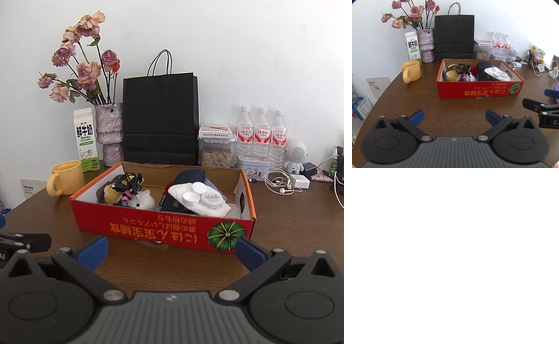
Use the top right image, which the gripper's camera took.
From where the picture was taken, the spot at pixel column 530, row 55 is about 0.644 meters away.
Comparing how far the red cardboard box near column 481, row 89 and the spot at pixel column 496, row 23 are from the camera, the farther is the spot at pixel column 496, row 23.
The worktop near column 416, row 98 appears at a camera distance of 0.339 meters.
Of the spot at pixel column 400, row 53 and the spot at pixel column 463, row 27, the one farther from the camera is the spot at pixel column 400, row 53.
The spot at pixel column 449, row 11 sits 0.527 meters from the camera.
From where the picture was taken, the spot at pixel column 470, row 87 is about 0.310 meters away.
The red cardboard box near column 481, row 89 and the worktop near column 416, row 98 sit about 0.235 meters from each other.
